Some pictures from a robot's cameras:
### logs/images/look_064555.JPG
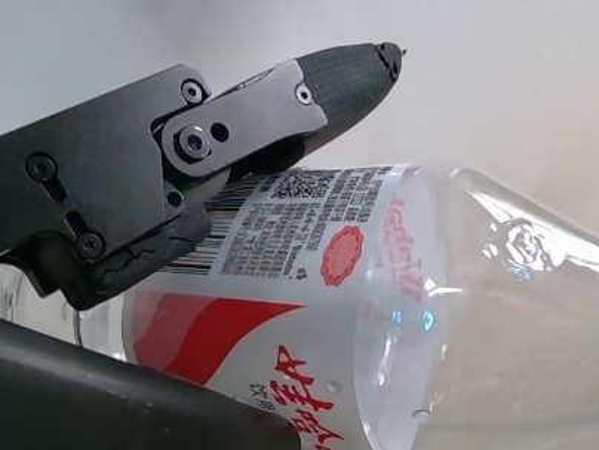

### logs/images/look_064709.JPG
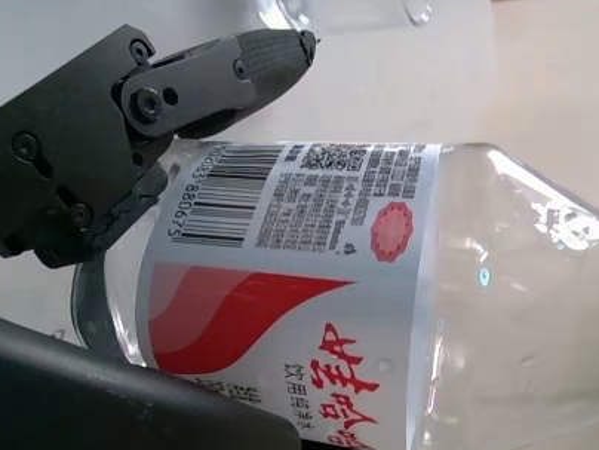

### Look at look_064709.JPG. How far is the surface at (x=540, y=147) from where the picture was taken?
81.0 cm

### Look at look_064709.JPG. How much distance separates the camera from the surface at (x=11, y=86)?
20.3 cm

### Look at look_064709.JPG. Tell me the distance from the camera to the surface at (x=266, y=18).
33.5 cm

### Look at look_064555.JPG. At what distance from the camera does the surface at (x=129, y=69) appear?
21.5 cm

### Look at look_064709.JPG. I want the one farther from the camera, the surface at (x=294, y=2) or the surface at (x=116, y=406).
The surface at (x=294, y=2)

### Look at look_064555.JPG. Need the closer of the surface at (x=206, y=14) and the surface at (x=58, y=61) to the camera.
The surface at (x=58, y=61)

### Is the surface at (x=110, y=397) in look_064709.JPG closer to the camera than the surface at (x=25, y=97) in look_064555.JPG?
Yes

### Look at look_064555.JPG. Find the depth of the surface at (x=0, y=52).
17.8 cm

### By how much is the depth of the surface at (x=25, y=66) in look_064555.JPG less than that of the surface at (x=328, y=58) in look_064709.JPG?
24.4 cm

